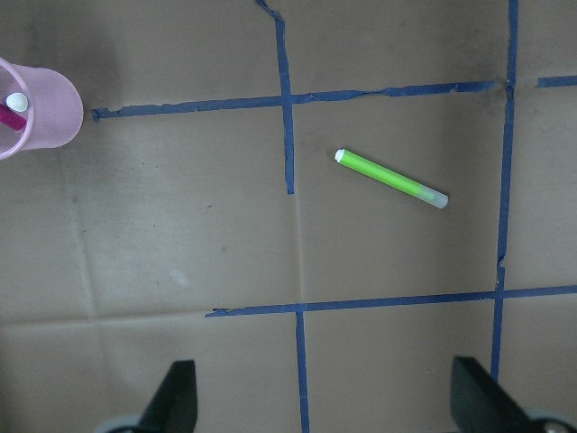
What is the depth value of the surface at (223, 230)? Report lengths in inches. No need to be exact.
The surface at (223, 230) sits about 19in away.

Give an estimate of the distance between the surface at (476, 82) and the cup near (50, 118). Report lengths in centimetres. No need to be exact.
About 42cm, straight-line.

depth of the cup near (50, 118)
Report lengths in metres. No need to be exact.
0.38m or so.

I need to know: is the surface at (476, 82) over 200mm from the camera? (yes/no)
Yes.

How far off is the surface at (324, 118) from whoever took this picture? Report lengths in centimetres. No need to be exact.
The camera is 45cm from the surface at (324, 118).

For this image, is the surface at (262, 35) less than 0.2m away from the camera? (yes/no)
No.

